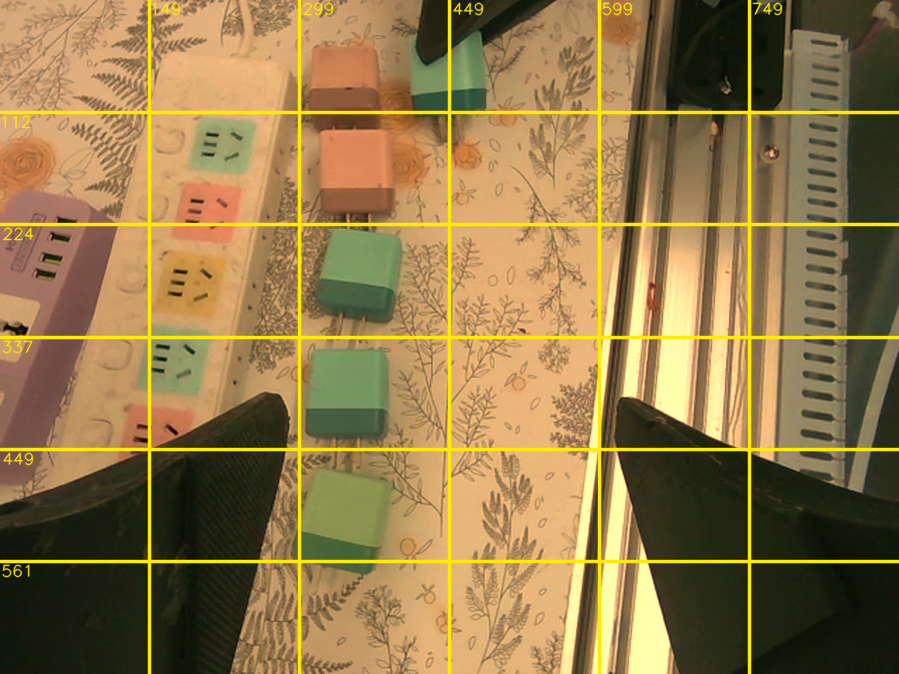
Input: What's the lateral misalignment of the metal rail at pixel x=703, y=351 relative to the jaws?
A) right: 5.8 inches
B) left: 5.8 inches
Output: A
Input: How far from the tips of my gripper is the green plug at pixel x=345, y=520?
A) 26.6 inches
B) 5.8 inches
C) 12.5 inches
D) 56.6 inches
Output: B
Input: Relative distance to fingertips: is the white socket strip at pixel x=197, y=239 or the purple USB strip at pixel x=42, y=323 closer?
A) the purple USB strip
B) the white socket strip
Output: B
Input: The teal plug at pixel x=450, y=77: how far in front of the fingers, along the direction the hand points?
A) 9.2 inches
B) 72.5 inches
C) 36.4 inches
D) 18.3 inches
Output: A
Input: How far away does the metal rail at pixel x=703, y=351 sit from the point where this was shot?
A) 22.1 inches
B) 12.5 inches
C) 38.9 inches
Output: B
